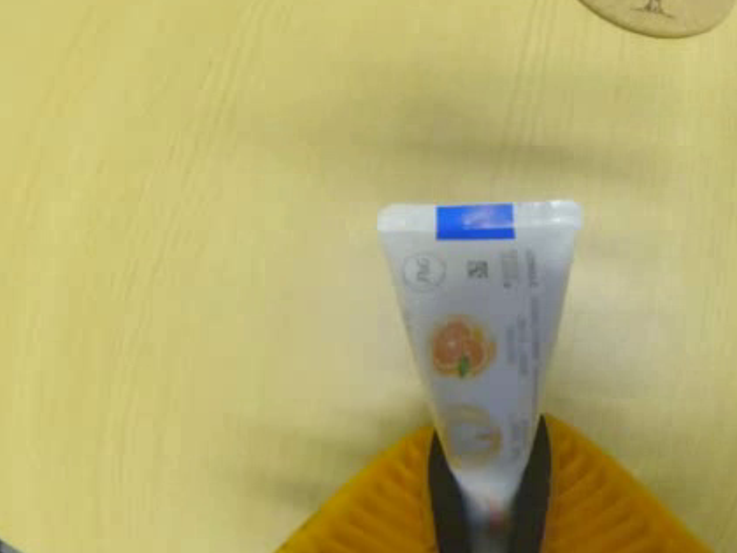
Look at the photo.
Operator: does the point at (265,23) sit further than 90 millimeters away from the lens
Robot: yes
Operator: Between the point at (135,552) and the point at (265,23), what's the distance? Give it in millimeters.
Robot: 276 millimeters
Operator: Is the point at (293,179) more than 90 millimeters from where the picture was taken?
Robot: yes
